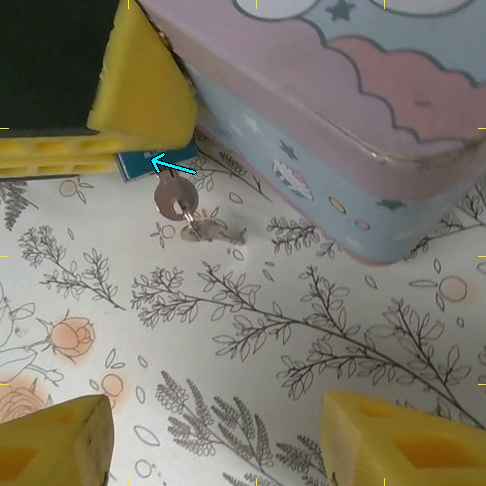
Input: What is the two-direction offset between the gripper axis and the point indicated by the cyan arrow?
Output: 1.8 centimeters left, 4.1 centimeters up
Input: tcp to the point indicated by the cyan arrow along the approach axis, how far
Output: 5.7 centimeters
